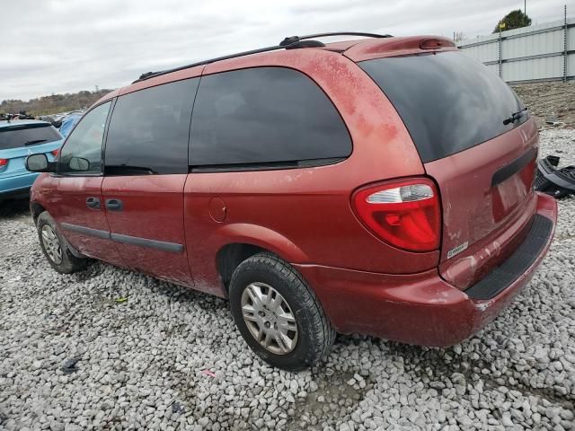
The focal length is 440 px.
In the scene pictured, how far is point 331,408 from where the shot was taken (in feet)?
7.45

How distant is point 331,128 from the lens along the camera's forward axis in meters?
2.03

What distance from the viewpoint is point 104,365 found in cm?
288

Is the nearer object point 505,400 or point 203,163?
point 505,400

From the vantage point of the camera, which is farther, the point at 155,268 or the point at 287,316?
the point at 155,268

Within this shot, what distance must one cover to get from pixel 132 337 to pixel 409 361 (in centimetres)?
196

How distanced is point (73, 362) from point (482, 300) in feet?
8.56

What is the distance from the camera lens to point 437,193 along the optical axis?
6.02 feet

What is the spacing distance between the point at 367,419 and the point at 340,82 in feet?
5.41

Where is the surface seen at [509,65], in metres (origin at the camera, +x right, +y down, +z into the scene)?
(9.37, -6.34, 18.34)

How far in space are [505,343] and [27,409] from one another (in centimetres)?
280

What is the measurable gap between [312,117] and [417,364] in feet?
4.90

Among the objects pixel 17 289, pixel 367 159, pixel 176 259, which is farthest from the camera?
pixel 17 289

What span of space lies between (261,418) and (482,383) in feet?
3.76

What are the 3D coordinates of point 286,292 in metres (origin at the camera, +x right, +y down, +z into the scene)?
(-0.01, 0.40, 2.29)

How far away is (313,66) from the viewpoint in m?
2.17

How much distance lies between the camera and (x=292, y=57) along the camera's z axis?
2289mm

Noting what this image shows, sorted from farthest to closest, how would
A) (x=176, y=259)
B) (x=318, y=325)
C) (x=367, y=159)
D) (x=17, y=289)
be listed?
1. (x=17, y=289)
2. (x=176, y=259)
3. (x=318, y=325)
4. (x=367, y=159)

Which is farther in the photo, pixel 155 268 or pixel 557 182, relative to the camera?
pixel 557 182

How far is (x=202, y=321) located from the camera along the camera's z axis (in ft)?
10.6

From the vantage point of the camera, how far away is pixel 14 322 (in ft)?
12.0

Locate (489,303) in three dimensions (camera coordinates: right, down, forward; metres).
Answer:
(0.91, 0.40, 1.97)

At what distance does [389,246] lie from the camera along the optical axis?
1893 mm
